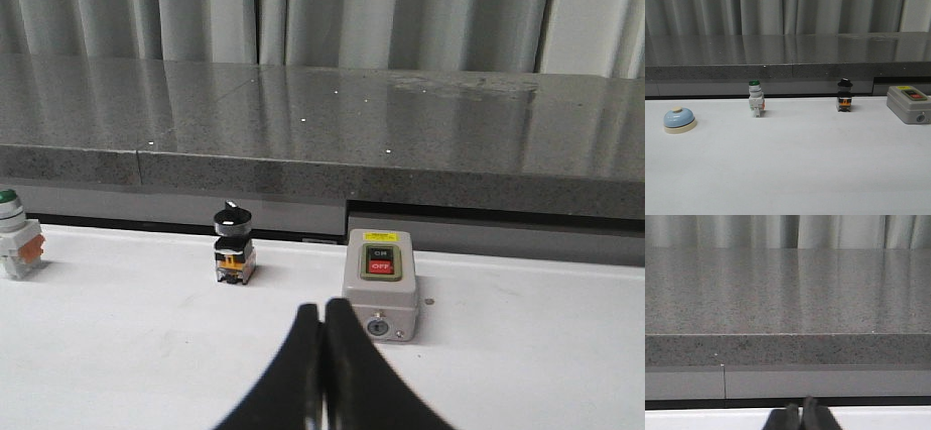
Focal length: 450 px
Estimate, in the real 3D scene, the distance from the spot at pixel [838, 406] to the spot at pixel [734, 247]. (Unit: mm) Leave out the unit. 680
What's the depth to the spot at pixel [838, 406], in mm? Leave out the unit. 556
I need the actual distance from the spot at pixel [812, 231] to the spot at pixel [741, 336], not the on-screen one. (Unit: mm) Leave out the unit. 654
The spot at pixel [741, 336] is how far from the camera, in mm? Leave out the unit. 515
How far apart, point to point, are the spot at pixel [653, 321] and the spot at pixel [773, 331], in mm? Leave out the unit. 153
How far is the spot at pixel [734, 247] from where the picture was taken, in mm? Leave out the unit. 1137
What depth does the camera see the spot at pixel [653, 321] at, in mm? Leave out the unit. 559
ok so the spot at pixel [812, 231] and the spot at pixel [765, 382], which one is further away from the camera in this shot spot at pixel [812, 231]
